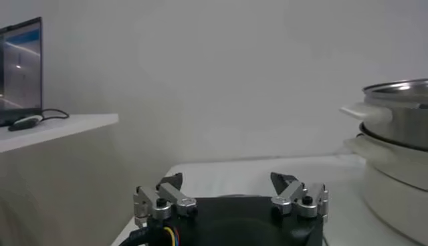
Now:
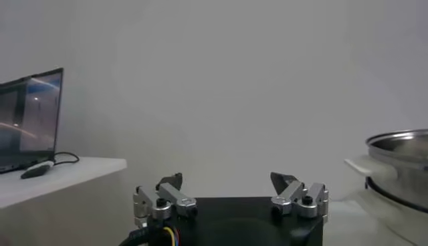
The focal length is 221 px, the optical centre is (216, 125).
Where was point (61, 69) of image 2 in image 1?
[39, 19]
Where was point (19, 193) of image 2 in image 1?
[8, 141]
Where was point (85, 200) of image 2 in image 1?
[80, 160]
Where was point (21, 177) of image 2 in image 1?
[9, 129]
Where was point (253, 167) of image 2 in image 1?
[247, 124]
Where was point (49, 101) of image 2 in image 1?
[30, 54]
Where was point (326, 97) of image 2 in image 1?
[323, 51]
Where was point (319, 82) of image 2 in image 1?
[317, 34]
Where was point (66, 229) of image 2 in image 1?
[64, 188]
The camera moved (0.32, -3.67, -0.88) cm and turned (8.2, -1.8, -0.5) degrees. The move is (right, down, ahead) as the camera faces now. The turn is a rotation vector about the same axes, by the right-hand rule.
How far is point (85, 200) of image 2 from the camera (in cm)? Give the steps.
Match in image 1: (80, 160)
Lens distortion: small
Corrected for the turn = (80, 160) rotated by (-8.2, 1.8, 0.5) degrees = (85, 191)
Shift in y = 191 - 200 = -9 px, too small to triangulate
Depth by eye ~ 81.5 cm
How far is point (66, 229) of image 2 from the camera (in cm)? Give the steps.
Match in image 1: (64, 188)
Lens distortion: small
Corrected for the turn = (64, 188) rotated by (-8.2, 1.8, 0.5) degrees = (66, 221)
Shift in y = 221 - 229 = -8 px, too small to triangulate
Depth by eye ~ 84.0 cm
